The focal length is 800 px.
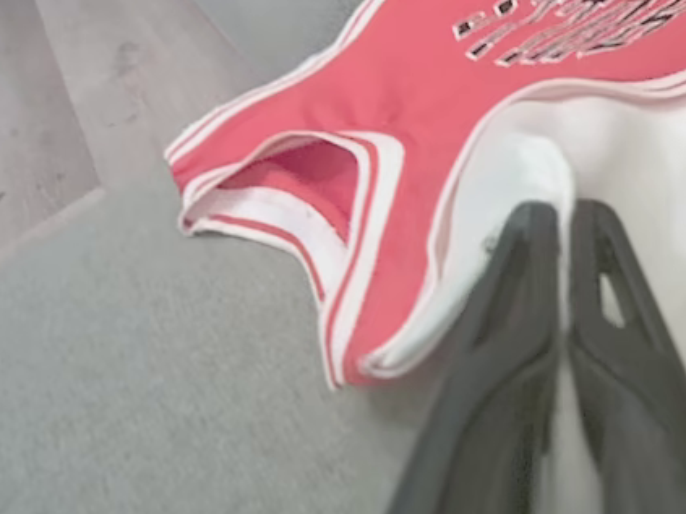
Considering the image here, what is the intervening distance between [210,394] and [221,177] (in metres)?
0.111

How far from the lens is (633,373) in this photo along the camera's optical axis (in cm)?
7.5

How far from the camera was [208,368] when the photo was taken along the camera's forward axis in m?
0.303

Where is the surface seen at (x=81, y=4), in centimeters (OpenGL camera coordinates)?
(-54.7, 54.7, -184.2)

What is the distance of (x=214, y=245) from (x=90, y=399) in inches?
2.86

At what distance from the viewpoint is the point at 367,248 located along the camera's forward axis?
27.5 centimetres

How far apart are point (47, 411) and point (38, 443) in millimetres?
14

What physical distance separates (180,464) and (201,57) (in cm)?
120.1

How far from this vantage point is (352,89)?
13.77 inches

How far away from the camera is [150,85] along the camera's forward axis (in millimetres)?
1409

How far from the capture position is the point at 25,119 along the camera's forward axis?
60.16 inches

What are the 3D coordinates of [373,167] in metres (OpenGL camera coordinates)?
(0.011, 0.033, -0.298)

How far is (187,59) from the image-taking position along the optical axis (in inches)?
55.97

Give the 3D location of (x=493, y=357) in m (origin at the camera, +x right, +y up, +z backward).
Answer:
(0.015, -0.010, -0.079)

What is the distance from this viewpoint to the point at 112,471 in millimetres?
295

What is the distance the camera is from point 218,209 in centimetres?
36.4
